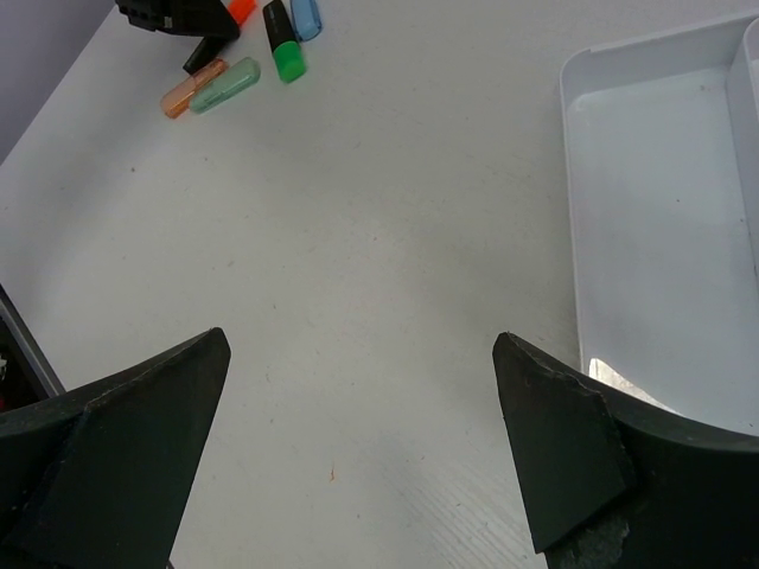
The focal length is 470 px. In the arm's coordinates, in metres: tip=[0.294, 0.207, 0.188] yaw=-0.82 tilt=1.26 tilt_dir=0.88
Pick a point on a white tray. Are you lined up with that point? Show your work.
White tray: at (665, 279)
Going straight down, the gripper lands at: (474, 401)
Offset right in the image: about 0.119 m
Offset up in the image: about 0.064 m
Image right, in the arm's axes = (cos(yaw), sin(yaw)) = (cos(-0.82), sin(-0.82)) = (0.682, -0.731)
Image up, in the arm's axes = (-sin(yaw), cos(yaw)) = (0.731, 0.682)
Move = offset right * image right + offset up * image up = 0.119 * (0.682, -0.731) + 0.064 * (0.731, 0.682) = (0.128, -0.043) m
Target = tip + move = (0.294, 0.207) + (0.128, -0.043) = (0.422, 0.164) m
Distance to move = sqrt(0.128^2 + (-0.043)^2) = 0.135 m
Lined up (within 0.02 m)? 0.135 >= 0.02, so no
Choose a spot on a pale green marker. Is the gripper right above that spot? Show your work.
Pale green marker: at (243, 74)
Going straight down, the gripper lands at: (474, 401)
Offset right in the image: about -0.203 m
Offset up in the image: about 0.325 m
Image right, in the arm's axes = (cos(yaw), sin(yaw)) = (cos(-0.82), sin(-0.82)) = (0.682, -0.731)
Image up, in the arm's axes = (-sin(yaw), cos(yaw)) = (0.731, 0.682)
Move = offset right * image right + offset up * image up = -0.203 * (0.682, -0.731) + 0.325 * (0.731, 0.682) = (0.099, 0.370) m
Target = tip + move = (0.294, 0.207) + (0.099, 0.370) = (0.393, 0.577) m
Distance to move = sqrt(0.099^2 + 0.370^2) = 0.383 m
Lined up (within 0.02 m)? 0.383 >= 0.02, so no
